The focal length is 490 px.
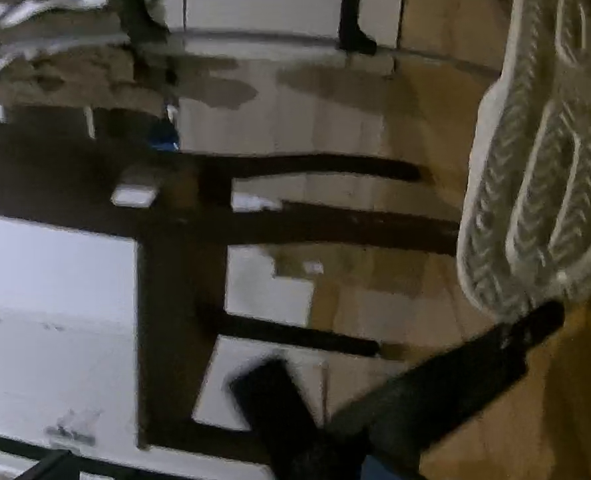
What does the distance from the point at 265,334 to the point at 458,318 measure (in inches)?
25.20

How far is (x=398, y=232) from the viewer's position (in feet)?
1.98

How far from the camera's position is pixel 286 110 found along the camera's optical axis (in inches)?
54.98

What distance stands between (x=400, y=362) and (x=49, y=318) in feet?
6.44

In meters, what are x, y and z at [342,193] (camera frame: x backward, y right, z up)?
(-1.499, 0.143, 0.144)

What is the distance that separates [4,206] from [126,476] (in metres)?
1.19

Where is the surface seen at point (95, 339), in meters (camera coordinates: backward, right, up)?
(-2.036, -0.883, -0.425)

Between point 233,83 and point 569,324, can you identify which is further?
point 233,83

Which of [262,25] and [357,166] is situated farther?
[262,25]

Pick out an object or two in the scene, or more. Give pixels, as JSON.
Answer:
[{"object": "dark wooden chair", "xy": [177, 252]}]

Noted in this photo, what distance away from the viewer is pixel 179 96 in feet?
4.61

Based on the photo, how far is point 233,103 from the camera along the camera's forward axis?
140.5cm

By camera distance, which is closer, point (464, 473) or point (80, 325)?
point (464, 473)

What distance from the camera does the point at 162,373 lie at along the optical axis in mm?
779

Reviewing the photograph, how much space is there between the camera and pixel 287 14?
1221 millimetres

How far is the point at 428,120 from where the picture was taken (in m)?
0.74

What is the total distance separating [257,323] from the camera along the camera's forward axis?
1078mm

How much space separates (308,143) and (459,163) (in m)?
0.92
